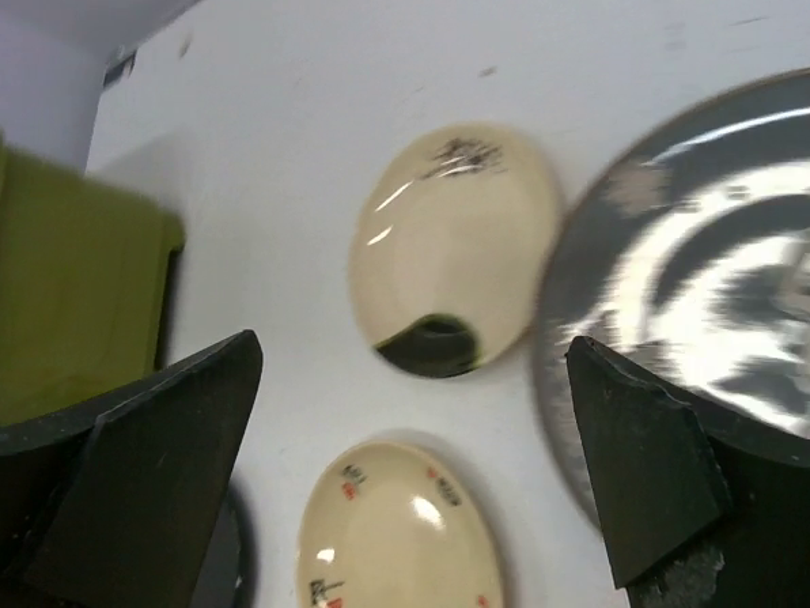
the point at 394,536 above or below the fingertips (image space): below
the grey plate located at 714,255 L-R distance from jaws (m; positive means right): +0.13
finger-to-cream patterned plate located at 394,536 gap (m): 0.20
